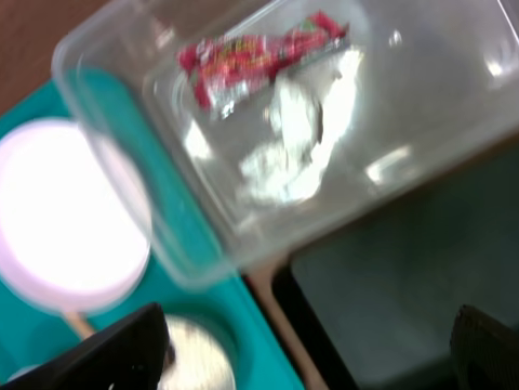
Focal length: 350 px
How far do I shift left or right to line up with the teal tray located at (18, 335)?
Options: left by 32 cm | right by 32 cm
left by 32 cm
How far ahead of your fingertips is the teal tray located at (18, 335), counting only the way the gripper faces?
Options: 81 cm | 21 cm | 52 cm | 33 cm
21 cm
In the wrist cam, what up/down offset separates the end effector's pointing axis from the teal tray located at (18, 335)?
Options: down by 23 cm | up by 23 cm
down by 23 cm
